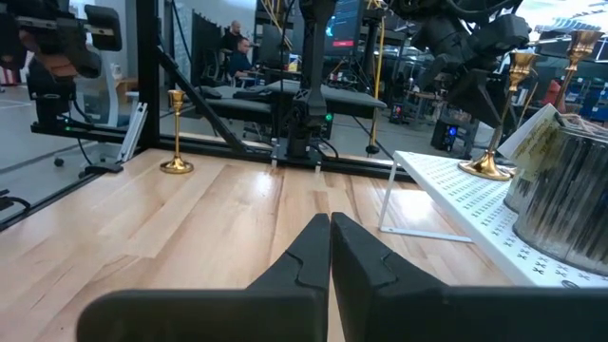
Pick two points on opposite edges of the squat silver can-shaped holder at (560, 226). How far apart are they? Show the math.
Actual size ≈ 9.8 cm
Opposite edges: (560, 129), (560, 260)
Size in the image = 260 - 129 = 131 px
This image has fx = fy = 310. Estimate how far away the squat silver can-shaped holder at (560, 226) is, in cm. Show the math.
Distance = focal length * actual size / size in the image = 310 * 9.8 / 131 = 23.2 cm
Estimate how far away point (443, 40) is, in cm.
46.7
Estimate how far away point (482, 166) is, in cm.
42.7
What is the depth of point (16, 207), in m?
0.43
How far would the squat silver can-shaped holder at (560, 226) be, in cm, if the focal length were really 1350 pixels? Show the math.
Distance = focal length * actual size / size in the image = 1350 * 9.8 / 131 = 101.0 cm
